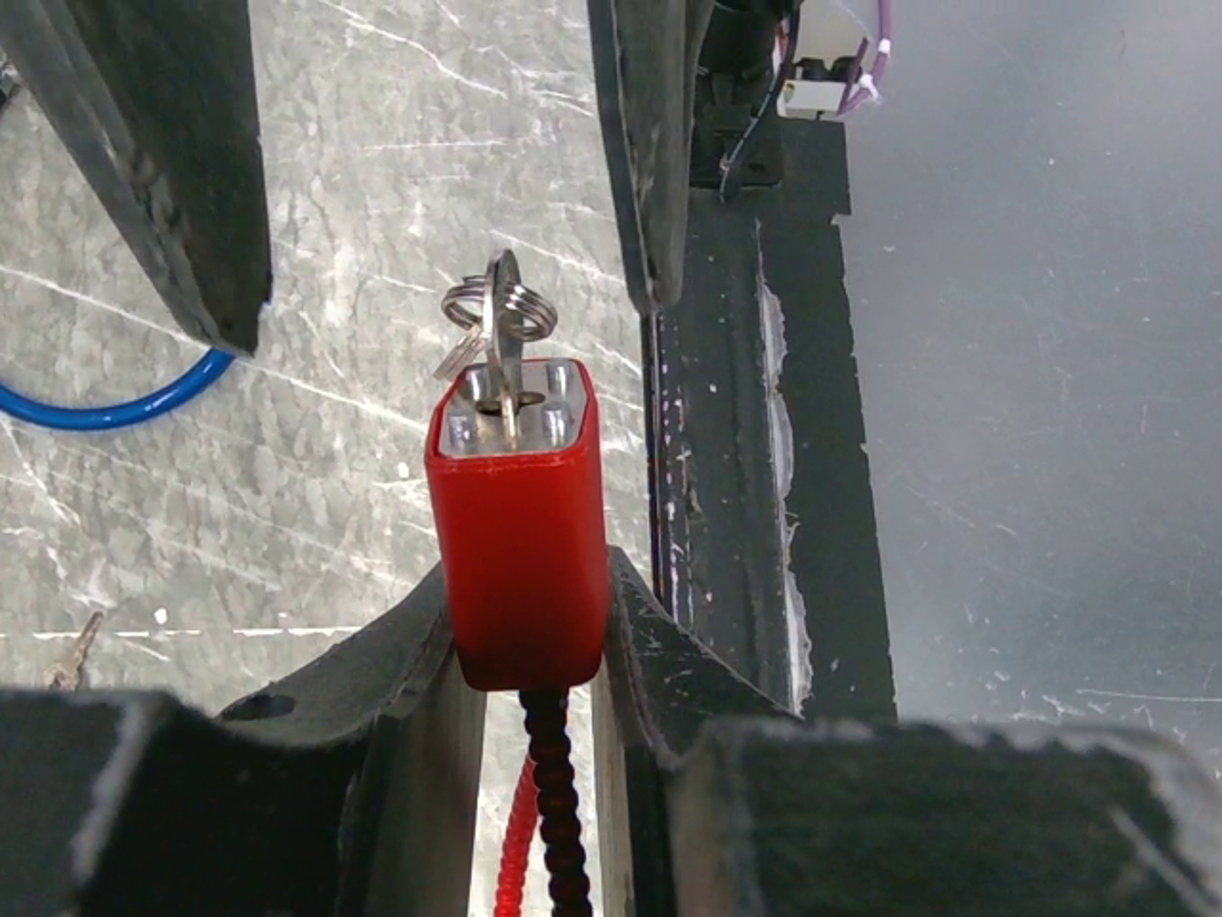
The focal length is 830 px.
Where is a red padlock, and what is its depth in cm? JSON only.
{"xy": [514, 463], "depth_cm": 8.6}
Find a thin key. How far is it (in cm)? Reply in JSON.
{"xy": [69, 667], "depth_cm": 40.8}
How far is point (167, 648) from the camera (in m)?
0.416
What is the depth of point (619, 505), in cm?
45.4
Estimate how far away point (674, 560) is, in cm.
44.8
